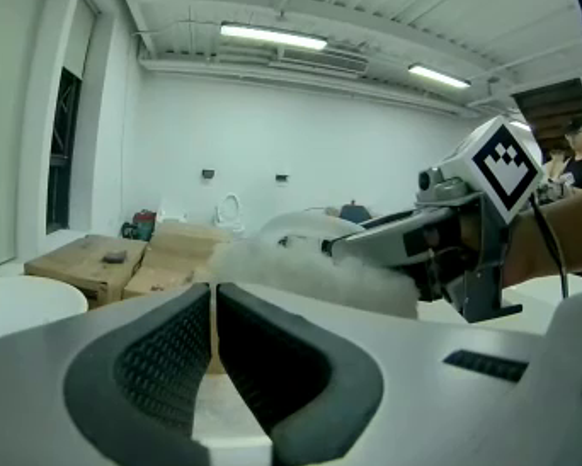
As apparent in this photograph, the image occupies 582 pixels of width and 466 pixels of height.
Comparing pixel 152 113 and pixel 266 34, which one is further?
pixel 152 113

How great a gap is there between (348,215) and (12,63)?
125.23 inches

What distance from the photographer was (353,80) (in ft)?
10.64

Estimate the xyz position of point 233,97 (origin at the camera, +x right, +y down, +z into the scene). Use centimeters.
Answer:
(-70.6, -181.6, 307.9)

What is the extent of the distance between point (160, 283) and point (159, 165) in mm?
2279

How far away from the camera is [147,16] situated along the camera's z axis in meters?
1.72

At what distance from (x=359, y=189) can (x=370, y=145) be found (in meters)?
0.70

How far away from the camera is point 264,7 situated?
5.445 feet

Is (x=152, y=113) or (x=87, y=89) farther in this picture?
(x=152, y=113)

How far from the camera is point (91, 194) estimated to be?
66.37 inches

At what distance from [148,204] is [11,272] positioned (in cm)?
232.1

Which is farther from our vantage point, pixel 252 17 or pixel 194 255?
pixel 252 17

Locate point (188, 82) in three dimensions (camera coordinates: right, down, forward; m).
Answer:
(-1.304, -1.987, 2.805)

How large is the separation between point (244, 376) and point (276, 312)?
0.104 feet

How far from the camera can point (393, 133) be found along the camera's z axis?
405.5 centimetres

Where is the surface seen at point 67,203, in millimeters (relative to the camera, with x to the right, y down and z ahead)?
(-1832, -140, 1617)

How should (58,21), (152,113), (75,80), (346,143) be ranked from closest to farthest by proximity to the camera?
(58,21) < (75,80) < (152,113) < (346,143)

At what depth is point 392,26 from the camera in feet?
6.90

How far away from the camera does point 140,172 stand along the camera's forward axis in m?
2.89

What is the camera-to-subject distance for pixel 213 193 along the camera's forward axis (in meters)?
3.31

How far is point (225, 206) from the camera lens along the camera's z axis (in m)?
3.22

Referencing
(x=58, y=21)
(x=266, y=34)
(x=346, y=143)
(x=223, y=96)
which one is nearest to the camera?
(x=58, y=21)

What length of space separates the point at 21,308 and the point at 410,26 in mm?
3742
